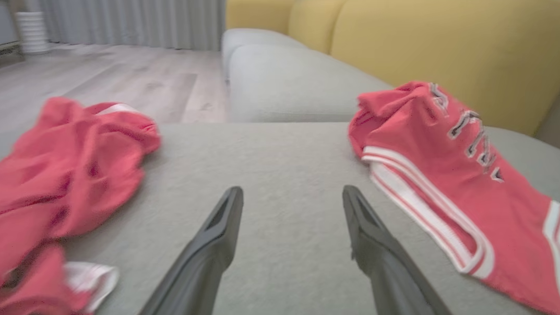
- the point at column 459, row 5-the point at column 186, row 143 closer to camera: the point at column 186, row 143
- the point at column 33, row 290 or the point at column 132, row 34 farther away: the point at column 132, row 34
- the point at column 286, row 80 depth (from camera): 30 inches
- the point at column 555, row 100/the point at column 371, row 58 farther from lens: the point at column 371, row 58
- real distance the point at column 555, row 100 to the point at column 286, row 80: 32 inches
